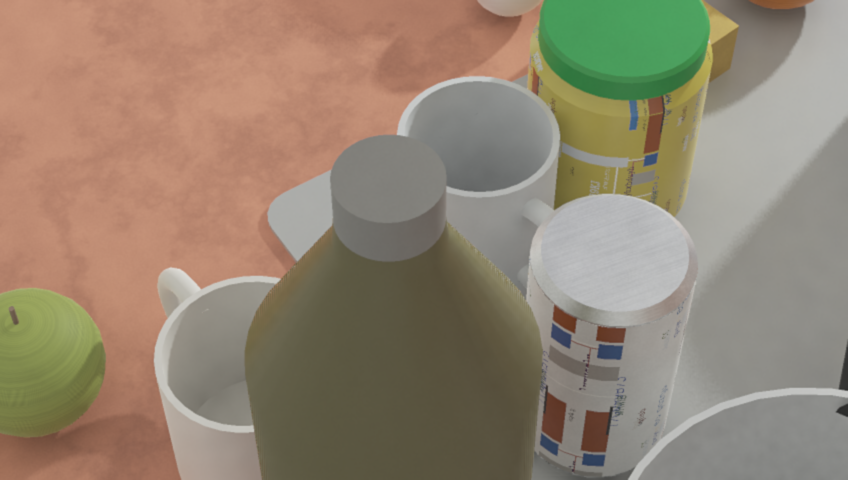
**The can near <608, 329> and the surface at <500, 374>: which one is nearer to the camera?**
the surface at <500, 374>

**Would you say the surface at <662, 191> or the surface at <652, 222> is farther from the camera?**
the surface at <662, 191>

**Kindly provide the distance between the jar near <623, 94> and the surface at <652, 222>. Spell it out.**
three inches

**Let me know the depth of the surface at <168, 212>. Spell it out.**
thirty-two inches

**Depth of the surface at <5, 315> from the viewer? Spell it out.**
twenty-eight inches

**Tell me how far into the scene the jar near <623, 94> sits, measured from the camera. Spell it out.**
twenty-eight inches

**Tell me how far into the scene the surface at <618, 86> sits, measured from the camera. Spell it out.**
twenty-eight inches

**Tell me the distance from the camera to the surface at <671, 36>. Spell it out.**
twenty-eight inches

